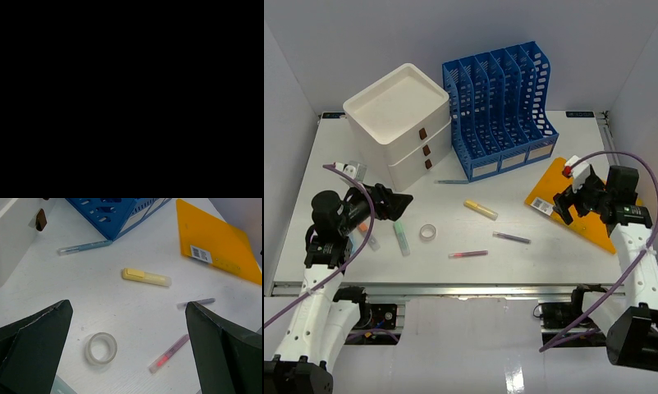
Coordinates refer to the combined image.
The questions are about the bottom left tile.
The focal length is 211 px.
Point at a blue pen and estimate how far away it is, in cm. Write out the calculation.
Position in the image: (84, 248)
Edges: (57, 252), (112, 243)
Span in pixels = sqrt((112 - 57)**2 + (252 - 243)**2) = 56 px
Real span ~ 11.8 cm
Depth = focal length * real span / span in pixels = 211 * 11.8 / 56 = 44.5 cm
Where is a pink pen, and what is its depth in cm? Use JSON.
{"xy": [170, 353], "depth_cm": 40.4}
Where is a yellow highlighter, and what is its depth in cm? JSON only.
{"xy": [147, 277], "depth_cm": 45.5}
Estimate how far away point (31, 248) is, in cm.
38.1
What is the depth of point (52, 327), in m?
0.12
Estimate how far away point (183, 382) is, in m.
0.39
